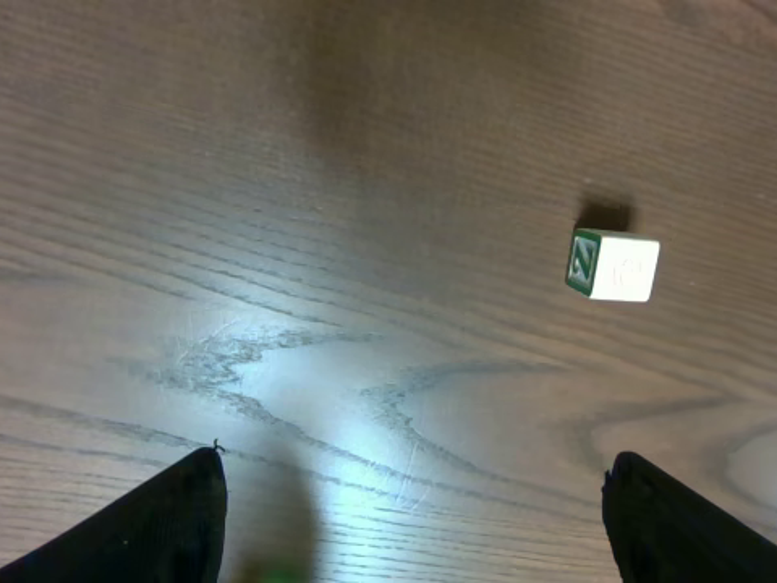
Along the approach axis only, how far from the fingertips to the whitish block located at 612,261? 15.1 centimetres.
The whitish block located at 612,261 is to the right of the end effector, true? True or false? True.
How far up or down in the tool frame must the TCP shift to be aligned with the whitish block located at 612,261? 2.1 centimetres down.
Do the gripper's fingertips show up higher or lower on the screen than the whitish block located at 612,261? Lower.
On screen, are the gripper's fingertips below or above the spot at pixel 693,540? Above.
